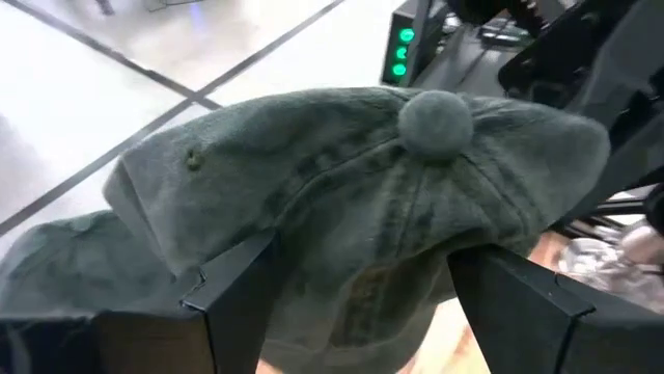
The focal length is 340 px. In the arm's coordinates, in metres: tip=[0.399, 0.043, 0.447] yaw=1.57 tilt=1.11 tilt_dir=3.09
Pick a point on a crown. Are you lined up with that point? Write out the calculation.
Crown: at (394, 208)
Where the gripper would land if lowered straight down: (365, 248)
Offset right in the picture ≈ 0.004 m
Offset up in the picture ≈ -0.003 m
Picture right, in the arm's axes = (cos(yaw), sin(yaw)) = (cos(1.57), sin(1.57)) = (0.001, 1.000)
Picture up, in the arm's axes = (-sin(yaw), cos(yaw)) = (-1.000, 0.001)
Move = offset right × picture right + offset up × picture up = 0.004 × (0.001, 1.000) + (-0.003) × (-1.000, 0.001) = (0.003, 0.004) m
Target = tip + move = (0.399, 0.043) + (0.003, 0.004) = (0.402, 0.047) m
Distance to move = √(0.003² + 0.004²) = 0.005 m
Lined up (within 0.02 m)? 0.005 < 0.02, so yes
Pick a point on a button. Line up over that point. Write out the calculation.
Button: at (436, 117)
Where the gripper would land if lowered straight down: (365, 248)
Offset right in the picture ≈ 0.012 m
Offset up in the picture ≈ 0.012 m
Picture right, in the arm's axes = (cos(yaw), sin(yaw)) = (cos(1.57), sin(1.57)) = (0.001, 1.000)
Picture up, in the arm's axes = (-sin(yaw), cos(yaw)) = (-1.000, 0.001)
Move = offset right × picture right + offset up × picture up = 0.012 × (0.001, 1.000) + 0.012 × (-1.000, 0.001) = (-0.012, 0.012) m
Target = tip + move = (0.399, 0.043) + (-0.012, 0.012) = (0.387, 0.055) m
Distance to move = √((-0.012)² + 0.012²) = 0.017 m
Already lined up (within 0.02 m)? 0.017 < 0.02, so yes
